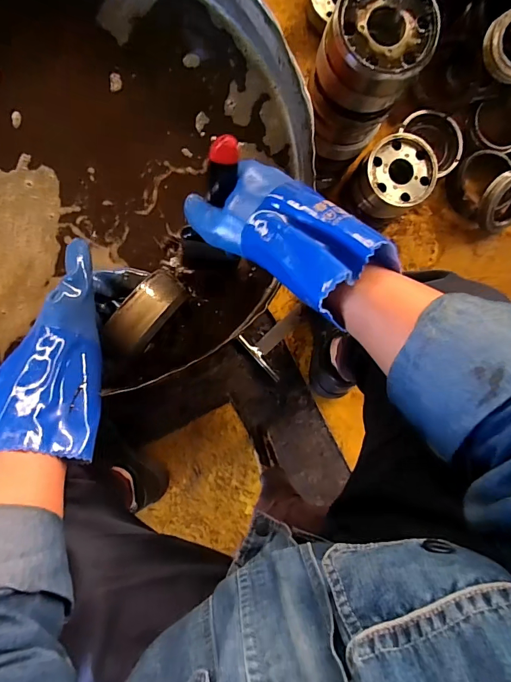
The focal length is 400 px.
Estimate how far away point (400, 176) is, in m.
0.661
